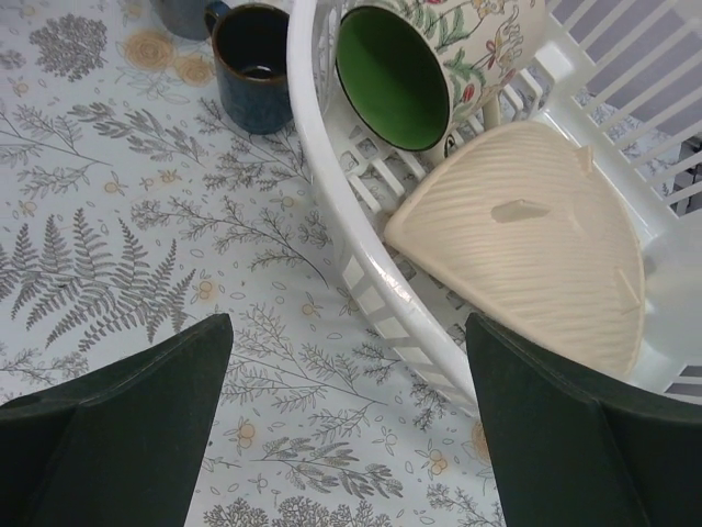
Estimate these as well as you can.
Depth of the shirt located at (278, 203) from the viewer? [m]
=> Not in the image.
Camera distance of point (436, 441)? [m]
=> 0.328 metres.
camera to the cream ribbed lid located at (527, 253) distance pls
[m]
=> 0.282 metres.
